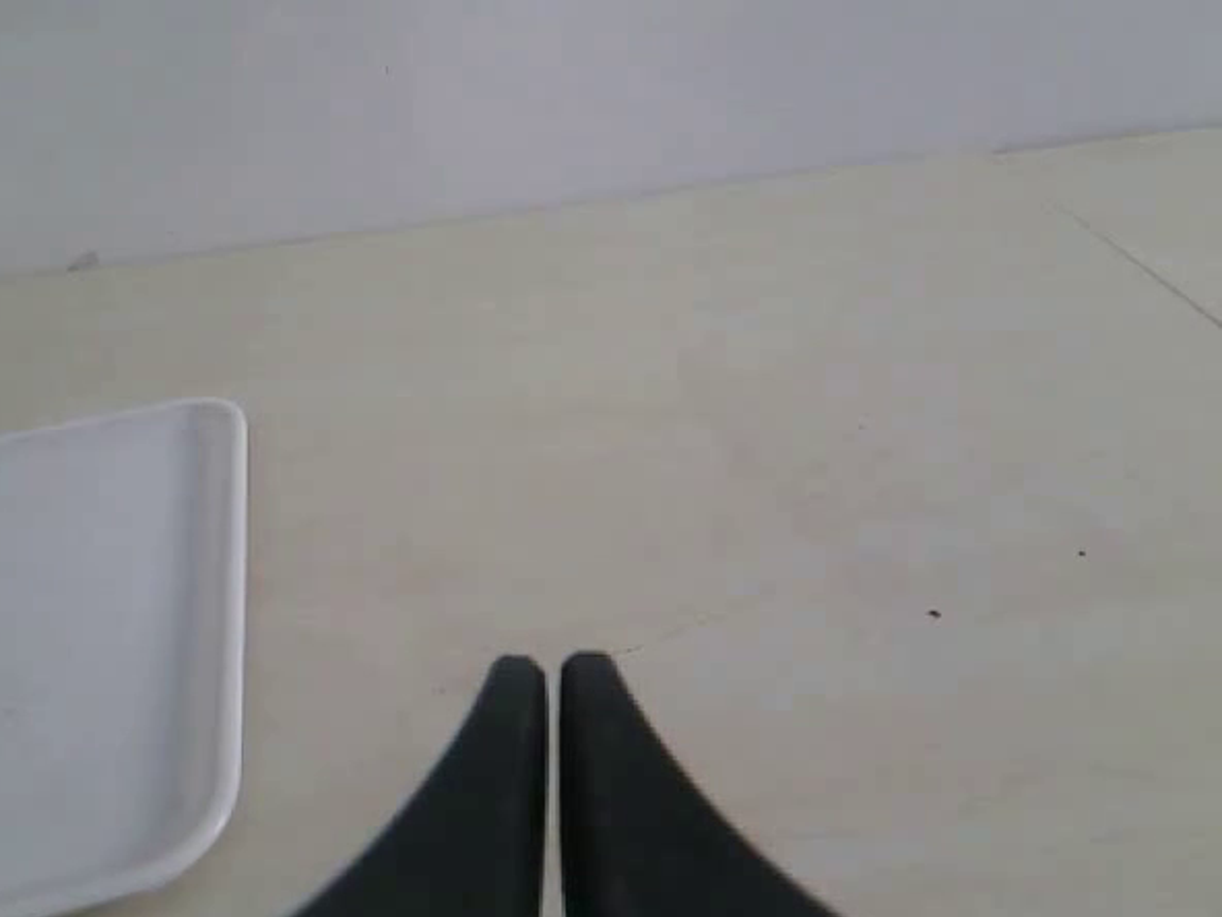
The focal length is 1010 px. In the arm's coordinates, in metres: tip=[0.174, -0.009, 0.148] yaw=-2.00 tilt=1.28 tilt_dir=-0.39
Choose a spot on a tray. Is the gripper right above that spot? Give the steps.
Tray: pixel (48, 643)
Where the gripper would land: below the picture
Offset right in the picture ~ -0.196 m
Offset up in the picture ~ 0.175 m
Picture right, in the arm's axes = (cos(yaw), sin(yaw)) = (cos(-2.00), sin(-2.00)) = (-0.416, -0.909)
Picture up, in the arm's axes = (-sin(yaw), cos(yaw)) = (0.909, -0.416)
Move = offset right * picture right + offset up * picture up = -0.196 * (-0.416, -0.909) + 0.175 * (0.909, -0.416) = (0.241, 0.105) m
Target = tip + move = (0.174, -0.009) + (0.241, 0.105) = (0.415, 0.096) m
Distance to move = sqrt(0.241**2 + 0.105**2) = 0.263 m
Lined up (within 0.02 m)? 0.263 >= 0.02, so no
